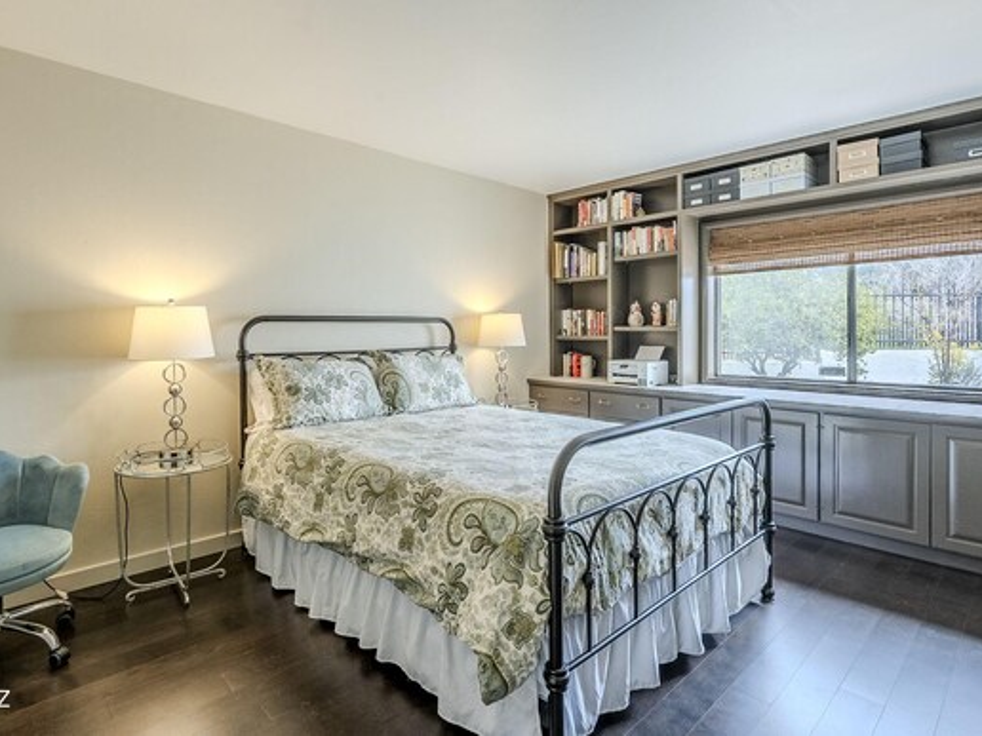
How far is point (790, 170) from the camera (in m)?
3.812
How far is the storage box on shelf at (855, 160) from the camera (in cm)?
351.6
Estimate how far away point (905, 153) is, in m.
3.369
